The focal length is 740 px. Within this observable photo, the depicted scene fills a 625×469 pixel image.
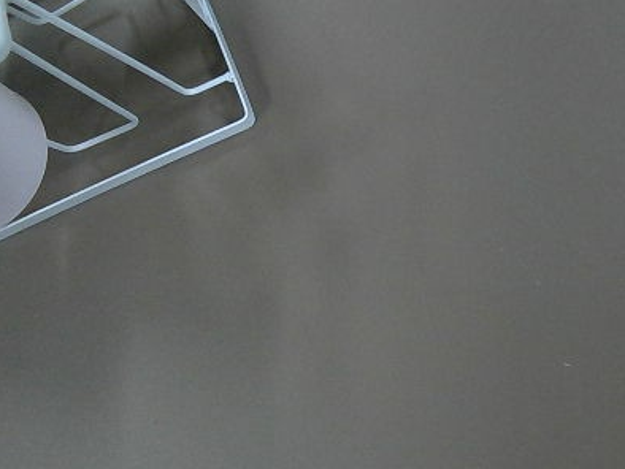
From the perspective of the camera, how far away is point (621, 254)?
35.9cm

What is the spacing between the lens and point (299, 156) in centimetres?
39.4

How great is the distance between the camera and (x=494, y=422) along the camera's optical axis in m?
0.365

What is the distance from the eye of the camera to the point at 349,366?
38.0 centimetres

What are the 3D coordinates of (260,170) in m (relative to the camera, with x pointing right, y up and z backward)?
(-0.028, 0.035, -0.397)

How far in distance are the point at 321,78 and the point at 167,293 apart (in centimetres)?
14.2

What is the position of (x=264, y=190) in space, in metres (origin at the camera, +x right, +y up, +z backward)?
(-0.026, 0.023, -0.396)

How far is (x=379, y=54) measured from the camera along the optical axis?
0.390 metres

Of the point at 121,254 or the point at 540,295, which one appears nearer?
the point at 540,295

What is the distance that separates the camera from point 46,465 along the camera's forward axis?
40.6 cm

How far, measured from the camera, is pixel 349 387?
0.379 metres

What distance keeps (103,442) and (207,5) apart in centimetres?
24.0

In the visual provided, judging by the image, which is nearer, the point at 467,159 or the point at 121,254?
the point at 467,159

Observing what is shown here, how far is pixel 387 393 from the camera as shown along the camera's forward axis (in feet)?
1.232

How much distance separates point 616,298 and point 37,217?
1.010 ft

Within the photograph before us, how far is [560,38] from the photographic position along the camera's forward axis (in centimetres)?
37.3

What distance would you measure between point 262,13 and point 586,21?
0.172 m

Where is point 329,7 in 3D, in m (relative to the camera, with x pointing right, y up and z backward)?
(0.009, 0.124, -0.397)

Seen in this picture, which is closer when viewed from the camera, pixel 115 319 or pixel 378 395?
pixel 378 395

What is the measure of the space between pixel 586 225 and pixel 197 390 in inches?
8.55

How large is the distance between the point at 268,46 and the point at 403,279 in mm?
146
